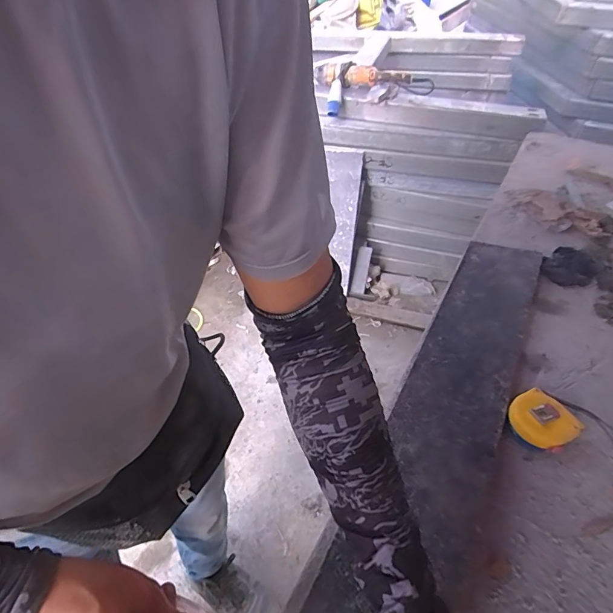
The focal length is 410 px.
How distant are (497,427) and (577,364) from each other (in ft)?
0.70

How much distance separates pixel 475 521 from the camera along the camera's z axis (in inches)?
17.82

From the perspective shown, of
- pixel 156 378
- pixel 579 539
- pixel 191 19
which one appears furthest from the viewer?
pixel 579 539

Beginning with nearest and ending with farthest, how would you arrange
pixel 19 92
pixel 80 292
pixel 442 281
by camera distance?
pixel 19 92 → pixel 80 292 → pixel 442 281

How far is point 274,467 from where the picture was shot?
1.37 m

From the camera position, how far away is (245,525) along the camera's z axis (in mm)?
1205

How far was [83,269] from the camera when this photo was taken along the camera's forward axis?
7.80 inches

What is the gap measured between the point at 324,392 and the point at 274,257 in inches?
4.82

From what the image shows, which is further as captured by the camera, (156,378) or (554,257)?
(554,257)

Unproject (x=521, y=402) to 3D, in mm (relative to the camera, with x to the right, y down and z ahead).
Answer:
(283, 126, 538)

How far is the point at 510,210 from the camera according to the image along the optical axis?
992 mm

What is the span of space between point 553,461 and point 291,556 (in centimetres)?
90.3

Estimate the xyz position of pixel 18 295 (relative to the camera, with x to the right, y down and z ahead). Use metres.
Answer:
(-0.128, -0.005, 0.182)

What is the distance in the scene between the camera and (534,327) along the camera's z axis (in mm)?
694

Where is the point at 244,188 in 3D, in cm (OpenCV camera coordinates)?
(-3.5, -6.7, 23.3)

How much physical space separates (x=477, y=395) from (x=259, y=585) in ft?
2.74

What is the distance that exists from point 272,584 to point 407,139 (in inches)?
58.70

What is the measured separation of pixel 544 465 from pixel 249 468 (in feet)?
3.24

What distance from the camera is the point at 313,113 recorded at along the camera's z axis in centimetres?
23.8

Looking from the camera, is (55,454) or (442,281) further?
(442,281)

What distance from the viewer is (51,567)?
294mm

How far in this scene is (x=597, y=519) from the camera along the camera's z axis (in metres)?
0.47

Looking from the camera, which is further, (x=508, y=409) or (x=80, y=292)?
(x=508, y=409)
